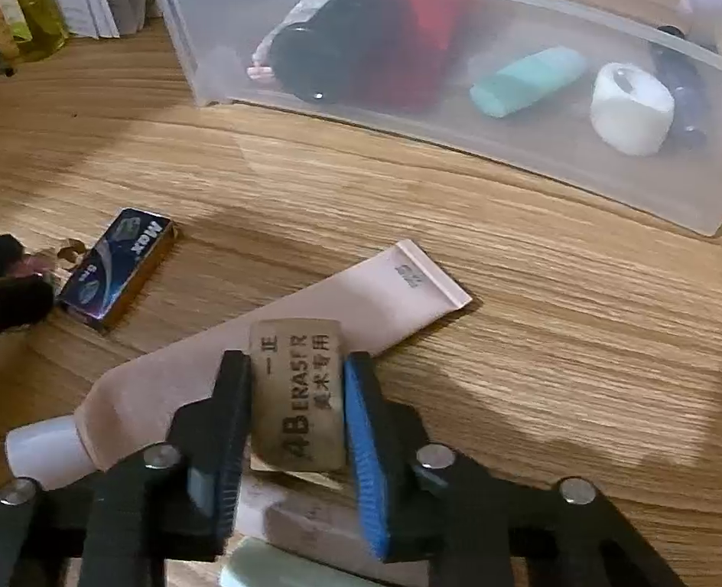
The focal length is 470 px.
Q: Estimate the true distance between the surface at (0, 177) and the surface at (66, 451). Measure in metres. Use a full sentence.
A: The Euclidean distance from the surface at (0, 177) to the surface at (66, 451) measures 0.194 m.
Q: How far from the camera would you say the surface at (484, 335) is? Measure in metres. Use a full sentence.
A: The distance from the camera to the surface at (484, 335) is 0.143 m.
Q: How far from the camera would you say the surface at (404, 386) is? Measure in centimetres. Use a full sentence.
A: From where the picture was taken, the surface at (404, 386) is about 13.6 cm away.
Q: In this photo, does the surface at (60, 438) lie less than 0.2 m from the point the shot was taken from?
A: Yes.
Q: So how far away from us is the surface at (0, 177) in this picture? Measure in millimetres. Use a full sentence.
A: The surface at (0, 177) lies at roughly 206 mm from the camera.
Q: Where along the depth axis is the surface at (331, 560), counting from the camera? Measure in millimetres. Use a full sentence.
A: The z-distance from the camera to the surface at (331, 560) is 99 mm.
